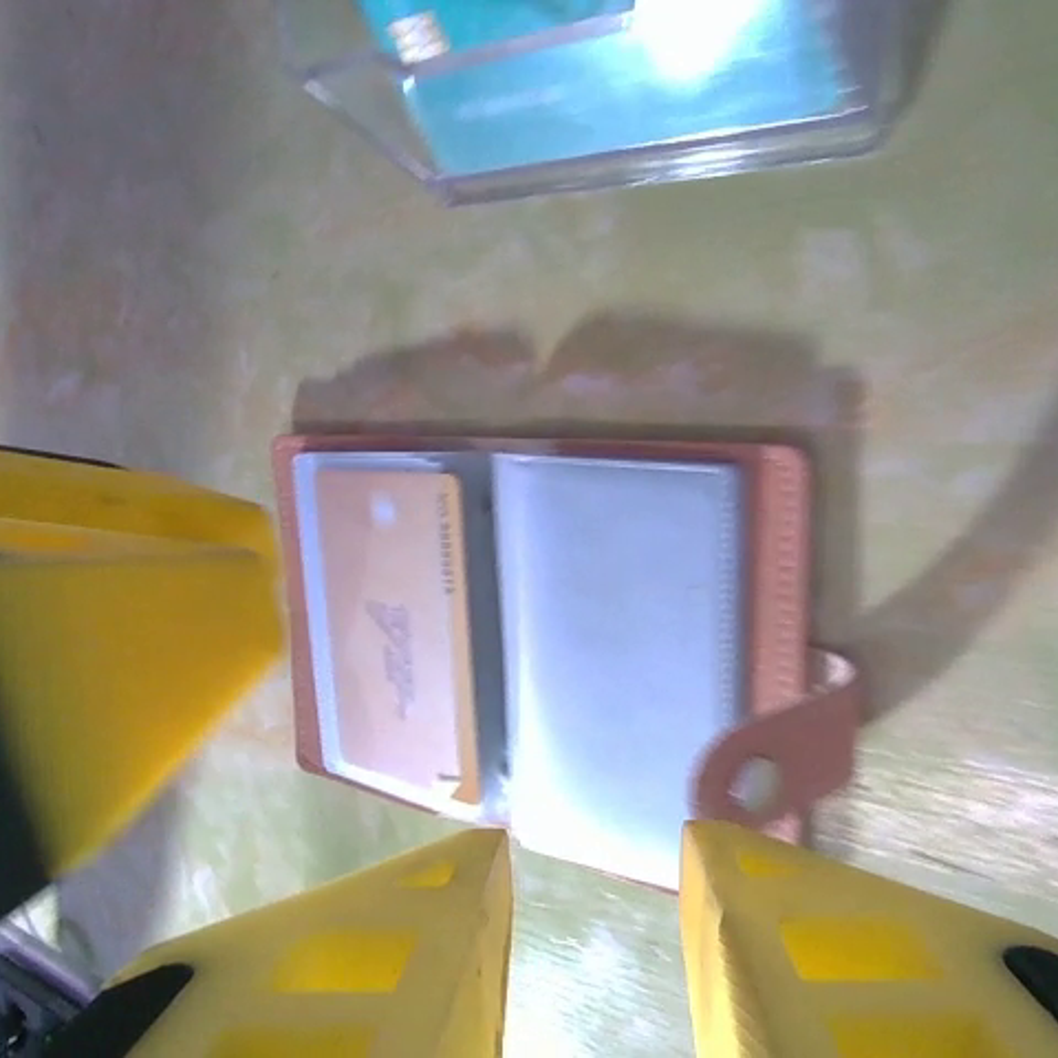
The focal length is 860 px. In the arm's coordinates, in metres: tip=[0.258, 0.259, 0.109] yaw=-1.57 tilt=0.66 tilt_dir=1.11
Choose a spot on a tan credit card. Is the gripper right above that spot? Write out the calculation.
Tan credit card: at (397, 629)
Spot straight below the gripper: (867, 647)
Error right in the image: about -0.117 m
Error up in the image: about -0.008 m (as if seen from straight overhead; perspective puts the point's pixel above the landing spot)
Image right, in the arm's axes = (cos(yaw), sin(yaw)) = (cos(-1.57), sin(-1.57)) = (0.001, -1.000)
Image up, in the arm's axes = (-sin(yaw), cos(yaw)) = (1.000, 0.001)
Move = error right * image right + error up * image up = -0.117 * (0.001, -1.000) + (-0.008) * (1.000, 0.001) = (-0.008, 0.117) m
New position = tip + move = (0.258, 0.259) + (-0.008, 0.117) = (0.250, 0.376) m
Distance to move = sqrt((-0.008)^2 + 0.117^2) = 0.117 m
Lined up (within 0.02 m)? 0.117 >= 0.02, so no
